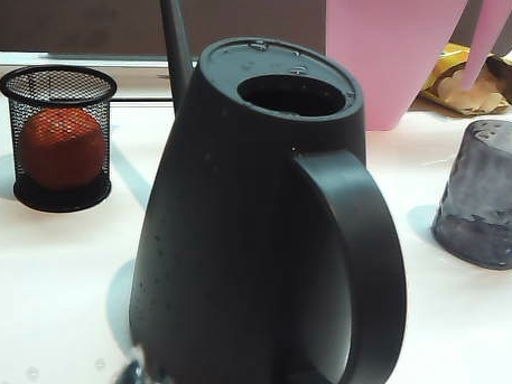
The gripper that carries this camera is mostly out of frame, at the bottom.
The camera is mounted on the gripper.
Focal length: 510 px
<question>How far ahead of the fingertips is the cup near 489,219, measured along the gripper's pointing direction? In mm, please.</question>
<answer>265 mm</answer>
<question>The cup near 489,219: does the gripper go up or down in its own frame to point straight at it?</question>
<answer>down</answer>
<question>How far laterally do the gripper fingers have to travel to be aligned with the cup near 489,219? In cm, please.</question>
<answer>right 23.3 cm</answer>
